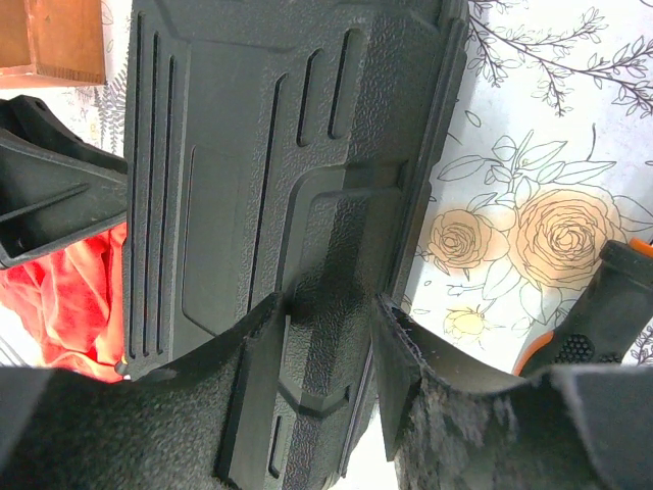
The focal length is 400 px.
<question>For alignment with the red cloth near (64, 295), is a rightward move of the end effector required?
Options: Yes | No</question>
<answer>No</answer>
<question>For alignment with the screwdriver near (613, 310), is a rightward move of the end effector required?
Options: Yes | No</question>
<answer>Yes</answer>
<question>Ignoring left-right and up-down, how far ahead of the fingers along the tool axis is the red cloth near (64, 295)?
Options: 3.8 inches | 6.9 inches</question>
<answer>3.8 inches</answer>
